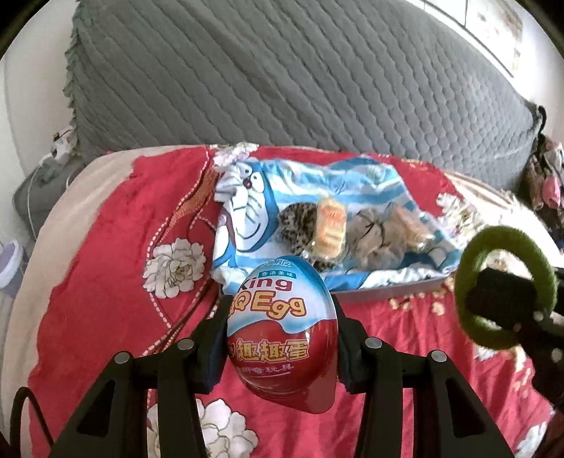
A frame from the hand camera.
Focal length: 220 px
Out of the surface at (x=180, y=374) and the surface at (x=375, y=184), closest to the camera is the surface at (x=180, y=374).
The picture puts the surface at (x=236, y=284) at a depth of 0.20 m.
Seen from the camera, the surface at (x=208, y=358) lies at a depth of 0.07 m.
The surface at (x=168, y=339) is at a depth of 0.19 m.
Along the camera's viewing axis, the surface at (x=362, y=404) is 0.16 m out.
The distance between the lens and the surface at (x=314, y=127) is 0.55 m.
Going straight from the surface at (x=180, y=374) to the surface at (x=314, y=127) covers 0.60 m.
